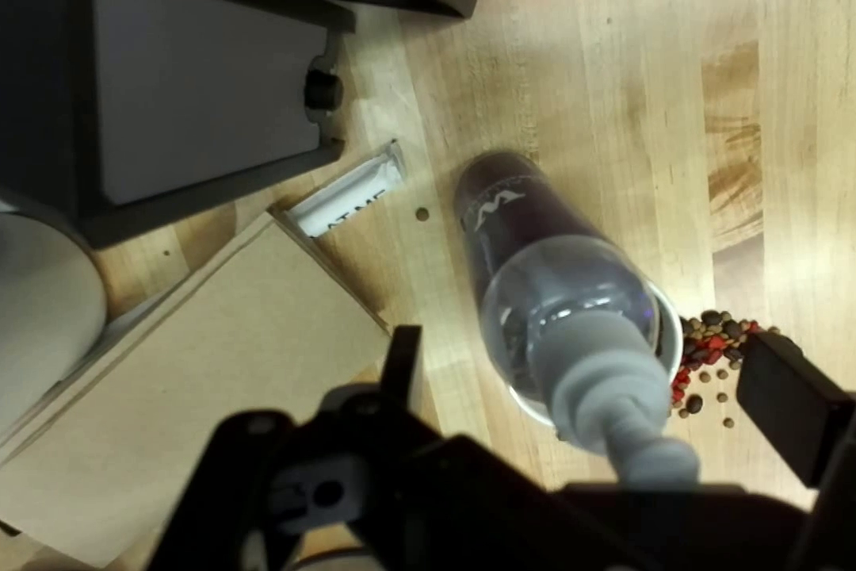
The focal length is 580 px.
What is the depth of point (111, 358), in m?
0.28
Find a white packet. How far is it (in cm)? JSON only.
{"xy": [350, 193], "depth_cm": 27.4}
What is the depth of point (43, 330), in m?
0.24
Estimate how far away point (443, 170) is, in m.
0.28
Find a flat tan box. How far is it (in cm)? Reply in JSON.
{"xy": [206, 380], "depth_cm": 28.5}
